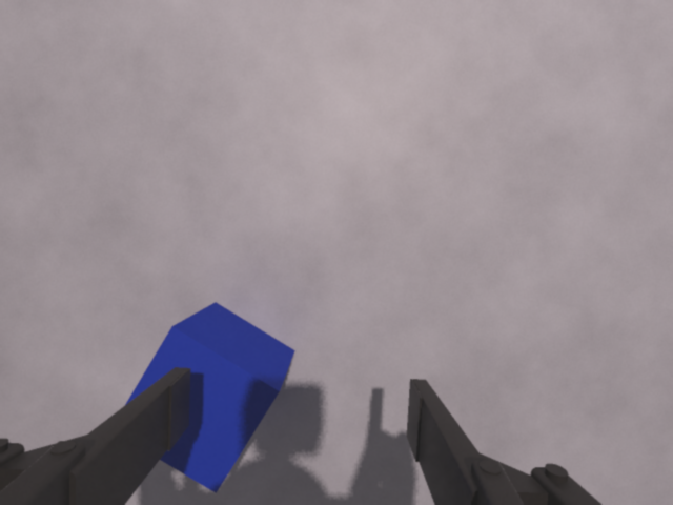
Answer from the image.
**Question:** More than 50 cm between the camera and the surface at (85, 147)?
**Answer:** no

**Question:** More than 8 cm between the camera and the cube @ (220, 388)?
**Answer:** yes

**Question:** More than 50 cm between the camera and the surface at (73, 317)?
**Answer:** no

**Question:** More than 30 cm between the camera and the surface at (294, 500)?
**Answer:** no

